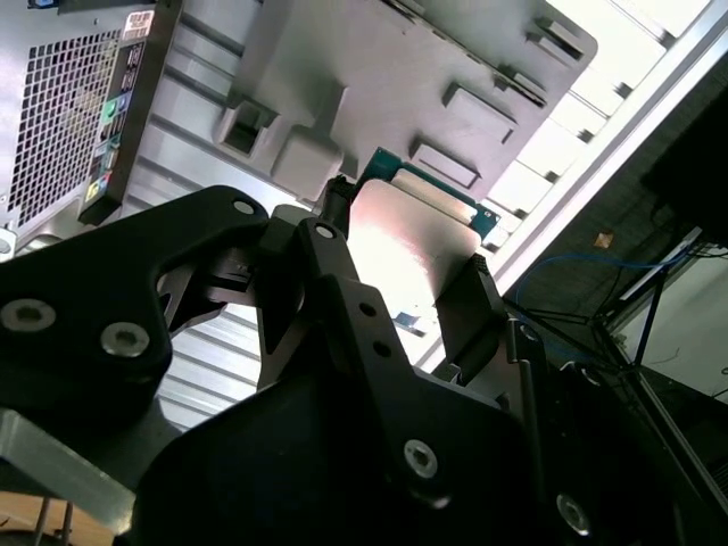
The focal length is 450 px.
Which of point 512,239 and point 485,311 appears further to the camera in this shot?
point 512,239

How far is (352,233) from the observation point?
0.15 meters

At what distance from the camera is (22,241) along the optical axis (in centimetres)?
26.0

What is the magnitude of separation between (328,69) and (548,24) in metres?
0.15

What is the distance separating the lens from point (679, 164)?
1.15 metres

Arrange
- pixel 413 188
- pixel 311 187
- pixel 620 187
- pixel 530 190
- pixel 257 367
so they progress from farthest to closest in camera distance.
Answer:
pixel 620 187
pixel 257 367
pixel 530 190
pixel 311 187
pixel 413 188

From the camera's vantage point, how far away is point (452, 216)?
159 mm

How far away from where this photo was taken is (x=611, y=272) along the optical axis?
137.7 centimetres

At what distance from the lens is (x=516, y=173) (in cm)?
37.4

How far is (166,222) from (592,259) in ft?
4.79

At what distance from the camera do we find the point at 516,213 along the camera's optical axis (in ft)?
1.29

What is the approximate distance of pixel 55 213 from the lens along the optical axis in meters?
0.29

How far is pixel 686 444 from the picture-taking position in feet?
3.46

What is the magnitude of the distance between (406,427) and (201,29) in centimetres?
33.0

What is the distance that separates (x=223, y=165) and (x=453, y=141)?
0.19m

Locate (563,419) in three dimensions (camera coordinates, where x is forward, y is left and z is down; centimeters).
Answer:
(8.9, -4.0, 3.0)

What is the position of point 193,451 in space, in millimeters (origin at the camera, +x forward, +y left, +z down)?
(58, 22, 24)

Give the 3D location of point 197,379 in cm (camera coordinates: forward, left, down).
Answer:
(52.9, 19.4, 12.9)

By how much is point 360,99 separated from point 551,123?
0.15 metres

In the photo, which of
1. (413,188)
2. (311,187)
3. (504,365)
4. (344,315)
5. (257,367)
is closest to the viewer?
(344,315)

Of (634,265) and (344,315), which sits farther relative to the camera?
(634,265)

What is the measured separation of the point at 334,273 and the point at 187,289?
0.121 feet

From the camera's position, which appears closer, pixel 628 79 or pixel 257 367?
pixel 628 79
